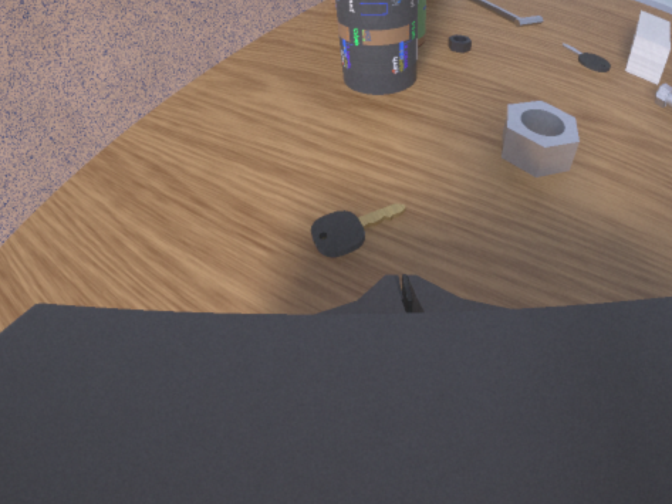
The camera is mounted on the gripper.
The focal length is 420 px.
Need depth of the hex key near <503, 13> from the camera. Measure in centimetres. 32.2
Need depth of pixel <473, 141> from the camera. Measure in centimetres. 21.9
Need depth of pixel <344, 278> from the camera. Measure in centimetres. 17.4
